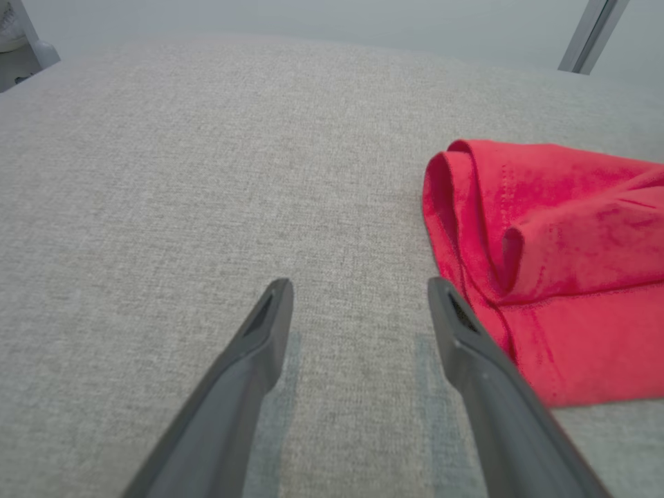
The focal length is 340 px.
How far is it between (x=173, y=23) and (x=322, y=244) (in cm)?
66.3

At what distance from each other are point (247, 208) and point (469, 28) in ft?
1.934

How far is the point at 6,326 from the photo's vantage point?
5.04 inches

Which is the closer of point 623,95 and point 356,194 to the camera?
point 356,194

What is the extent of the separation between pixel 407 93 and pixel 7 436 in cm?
27.2

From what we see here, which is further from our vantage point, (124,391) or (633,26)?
(633,26)

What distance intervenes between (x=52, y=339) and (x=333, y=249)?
10.6 cm

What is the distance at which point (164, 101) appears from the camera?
9.33 inches

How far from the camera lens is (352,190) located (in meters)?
0.170

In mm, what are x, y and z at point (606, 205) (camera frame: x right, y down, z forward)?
(99, -16, 111)

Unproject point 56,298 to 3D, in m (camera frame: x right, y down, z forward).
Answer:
(-0.104, 0.019, 0.135)

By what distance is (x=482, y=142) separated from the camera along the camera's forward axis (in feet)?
0.460

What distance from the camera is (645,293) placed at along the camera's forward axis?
0.119 meters

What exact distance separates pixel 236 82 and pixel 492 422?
0.268 meters

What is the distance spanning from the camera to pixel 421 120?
0.715ft

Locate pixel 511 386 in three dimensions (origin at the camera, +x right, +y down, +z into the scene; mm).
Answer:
(36, 28, 63)

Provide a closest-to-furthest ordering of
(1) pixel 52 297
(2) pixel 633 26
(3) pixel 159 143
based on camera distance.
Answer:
(1) pixel 52 297 → (3) pixel 159 143 → (2) pixel 633 26

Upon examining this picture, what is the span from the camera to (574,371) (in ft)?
0.330

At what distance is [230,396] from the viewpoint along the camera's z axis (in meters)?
0.069

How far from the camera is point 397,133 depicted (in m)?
0.206

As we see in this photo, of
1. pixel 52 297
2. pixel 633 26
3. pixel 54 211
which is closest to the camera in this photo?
pixel 52 297

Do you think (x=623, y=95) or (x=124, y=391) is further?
(x=623, y=95)

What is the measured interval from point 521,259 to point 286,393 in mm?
90
